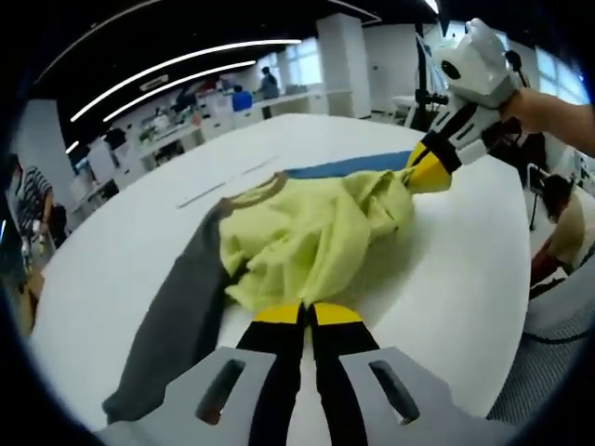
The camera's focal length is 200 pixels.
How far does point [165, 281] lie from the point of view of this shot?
The camera is separated from point [165, 281] by 214 mm.
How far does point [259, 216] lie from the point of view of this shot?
The camera is separated from point [259, 216] by 221 mm.
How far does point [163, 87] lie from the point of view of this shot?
The camera is separated from point [163, 87] by 3610 mm.
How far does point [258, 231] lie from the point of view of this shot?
The camera is separated from point [258, 231] by 204 mm.
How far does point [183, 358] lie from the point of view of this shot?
The camera is separated from point [183, 358] by 130 mm.
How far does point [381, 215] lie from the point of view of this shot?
The camera is separated from point [381, 215] by 170 mm.
